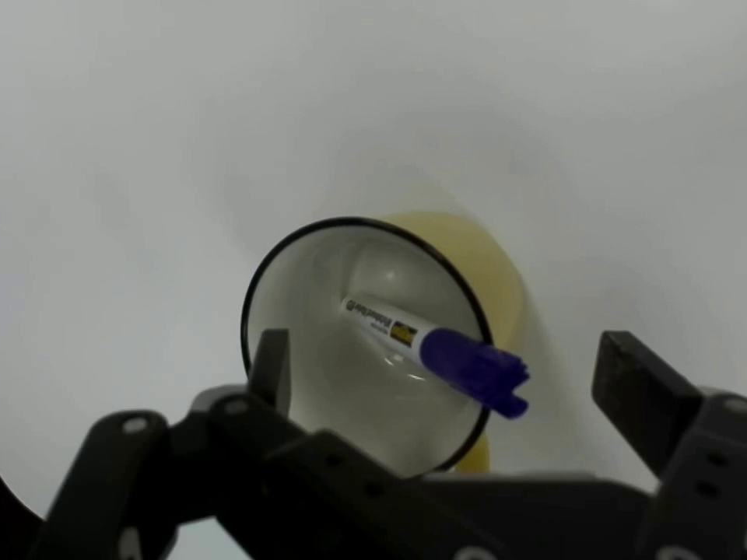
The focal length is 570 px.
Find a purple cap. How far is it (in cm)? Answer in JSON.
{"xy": [479, 368], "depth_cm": 16.1}
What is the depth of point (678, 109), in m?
0.212
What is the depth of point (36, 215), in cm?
39.1
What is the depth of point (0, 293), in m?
0.431
